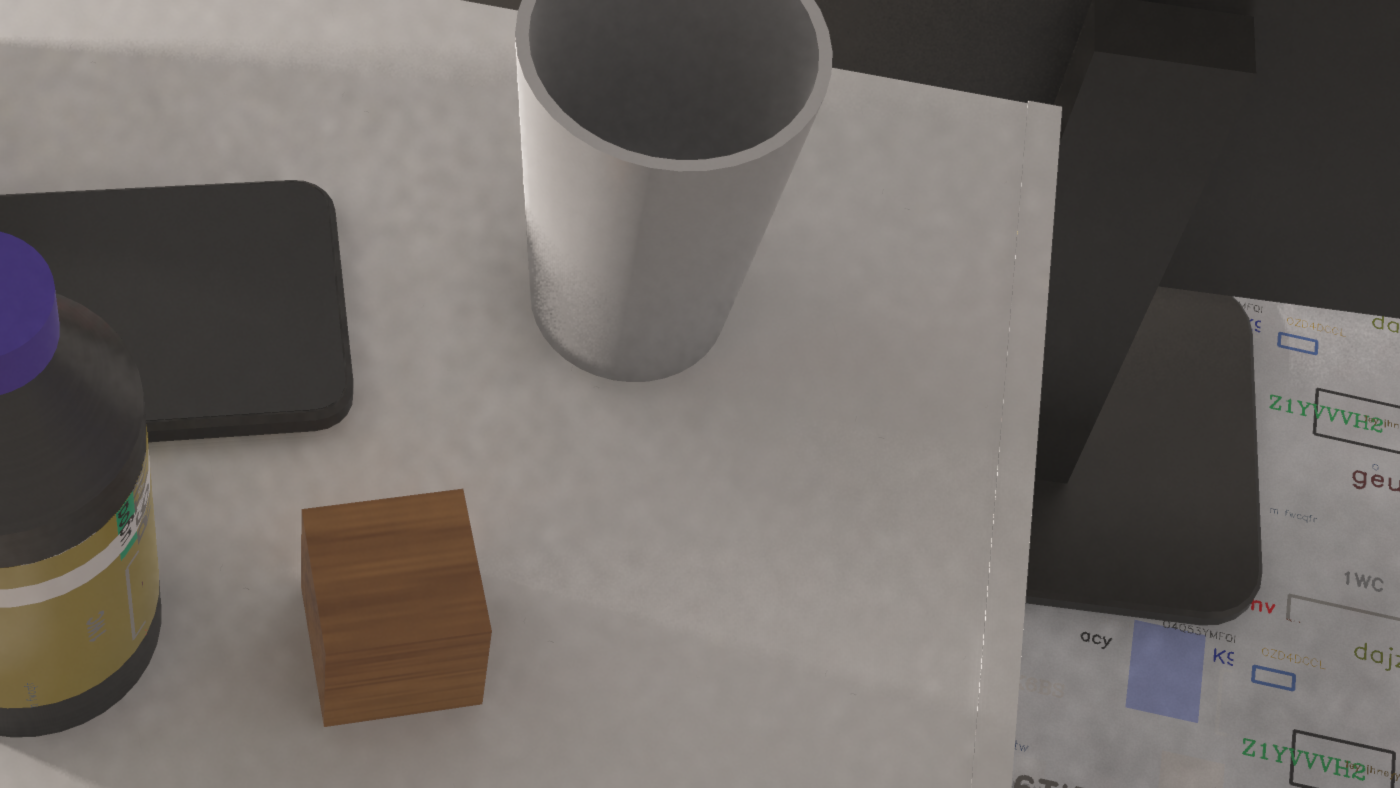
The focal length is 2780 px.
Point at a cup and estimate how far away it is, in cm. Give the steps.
Position in the image: (641, 221)
Edges: (524, 191), (782, 191)
Size in the image = 782 - 524 = 258 px
Actual size ≈ 6.0 cm
Depth = focal length · actual size / size in the image = 2780 · 6.0 / 258 = 64.7 cm
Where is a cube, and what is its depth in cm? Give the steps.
Position in the image: (394, 607)
Edges: (380, 499), (411, 714)
Size in the image = √((411 - 380)² + (714 - 499)²) = 217 px
Actual size ≈ 5.0 cm
Depth = focal length · actual size / size in the image = 2780 · 5.0 / 217 = 64.1 cm
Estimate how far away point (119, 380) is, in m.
0.553
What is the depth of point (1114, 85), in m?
0.936
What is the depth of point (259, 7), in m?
0.733
